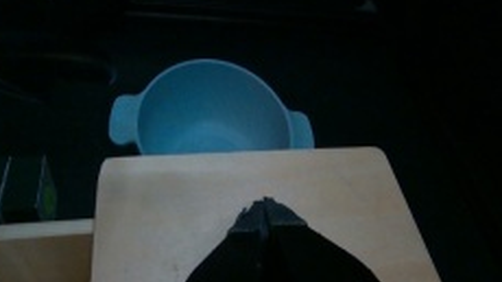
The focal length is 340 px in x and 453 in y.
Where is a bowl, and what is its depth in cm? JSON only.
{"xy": [208, 119], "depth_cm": 34.3}
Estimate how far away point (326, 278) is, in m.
0.084
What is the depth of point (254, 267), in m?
0.092
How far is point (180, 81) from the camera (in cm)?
31.6
